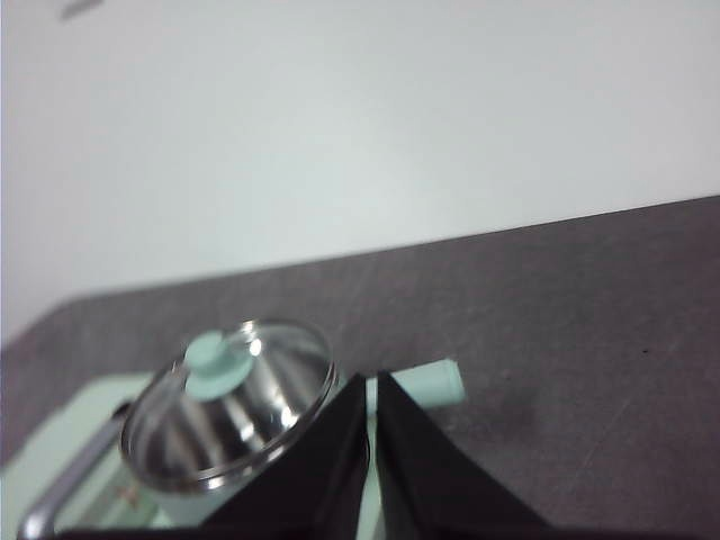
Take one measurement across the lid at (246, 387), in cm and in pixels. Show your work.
Physical span ≈ 14.9 cm
Edge pixels: (147, 483), (308, 327)
Apparent span = √((308 − 147)² + (483 − 327)²) = 224 px
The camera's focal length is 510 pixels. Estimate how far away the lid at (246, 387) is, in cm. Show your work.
Depth = focal length × physical span ÷ apparent span = 510 × 14.9 ÷ 224 = 33.9 cm
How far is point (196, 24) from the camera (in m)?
0.700
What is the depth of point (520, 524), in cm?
6.6
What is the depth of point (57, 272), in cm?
103.5
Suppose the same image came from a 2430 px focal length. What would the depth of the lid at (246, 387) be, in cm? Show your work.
Depth = focal length × physical span ÷ apparent span = 2430 × 14.9 ÷ 224 = 161.6 cm
